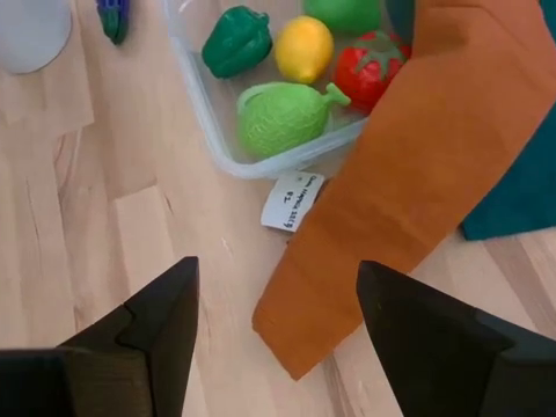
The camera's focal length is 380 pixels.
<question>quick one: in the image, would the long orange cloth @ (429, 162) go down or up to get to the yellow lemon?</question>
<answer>Up</answer>
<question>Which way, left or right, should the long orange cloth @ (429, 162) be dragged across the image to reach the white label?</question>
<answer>Left</answer>
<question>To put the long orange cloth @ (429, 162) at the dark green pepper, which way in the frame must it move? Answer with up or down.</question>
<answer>Up</answer>
